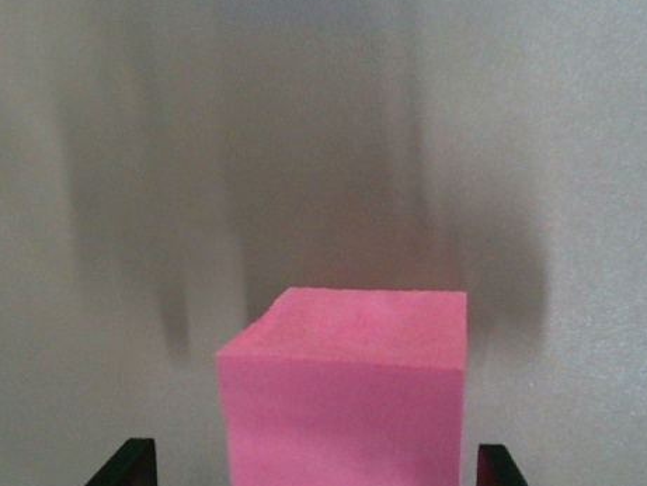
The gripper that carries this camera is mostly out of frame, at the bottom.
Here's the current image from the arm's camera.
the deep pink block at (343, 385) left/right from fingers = Right by 0.8 centimeters.
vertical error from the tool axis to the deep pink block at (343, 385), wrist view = Up by 3.8 centimeters.
